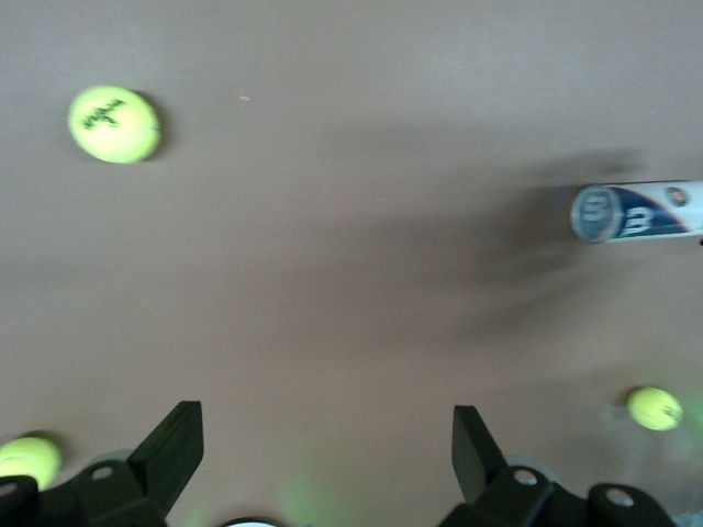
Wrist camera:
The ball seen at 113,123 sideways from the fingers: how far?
20.3 cm left
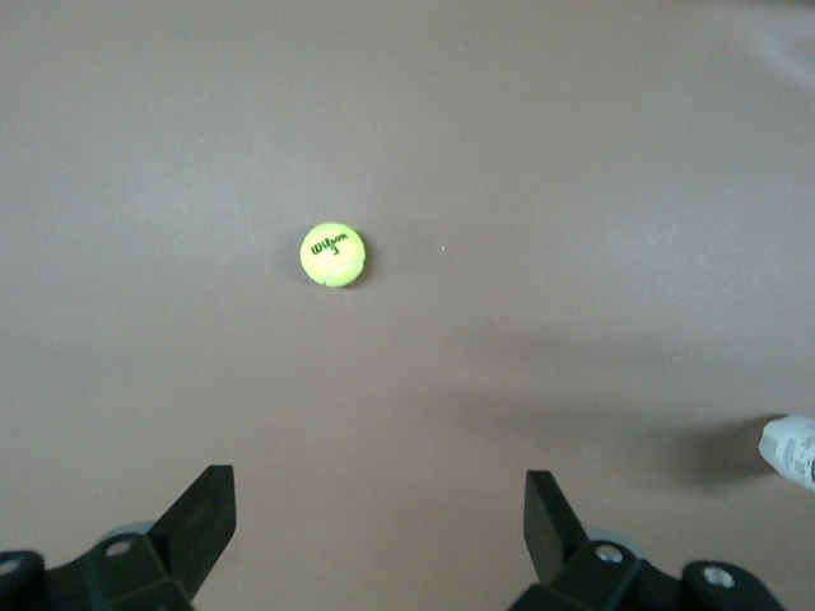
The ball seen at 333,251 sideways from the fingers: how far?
7.1 cm left
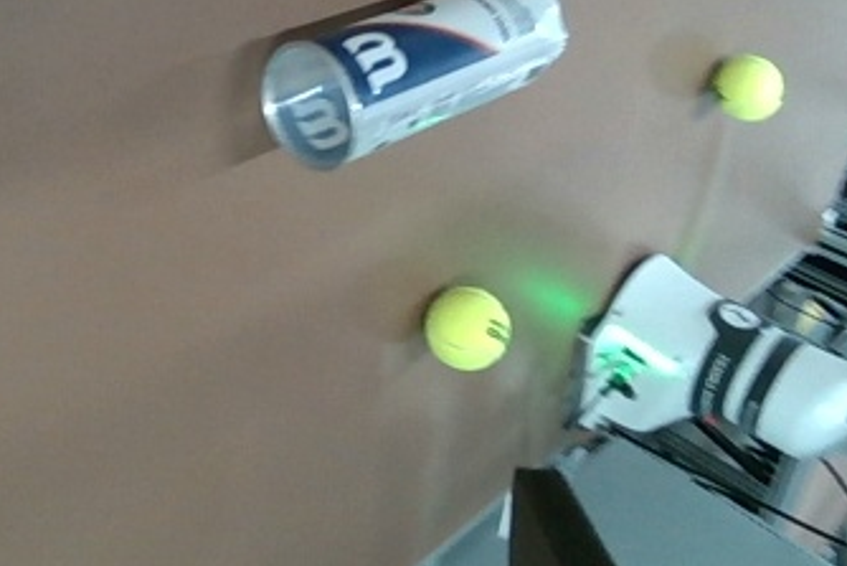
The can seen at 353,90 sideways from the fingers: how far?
4.7 cm right
